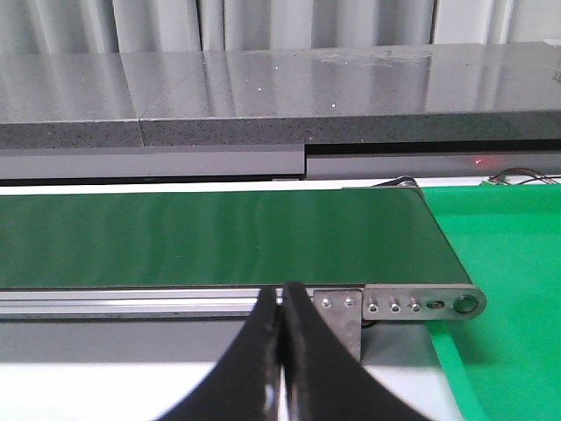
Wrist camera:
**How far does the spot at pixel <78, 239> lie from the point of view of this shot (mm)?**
357 millimeters

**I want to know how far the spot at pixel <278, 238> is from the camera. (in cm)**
35.2 centimeters

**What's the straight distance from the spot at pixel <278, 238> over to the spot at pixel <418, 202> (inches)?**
5.5 inches

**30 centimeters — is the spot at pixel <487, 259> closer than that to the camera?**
no

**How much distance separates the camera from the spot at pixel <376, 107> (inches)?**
23.3 inches

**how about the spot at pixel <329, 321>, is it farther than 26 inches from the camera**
no

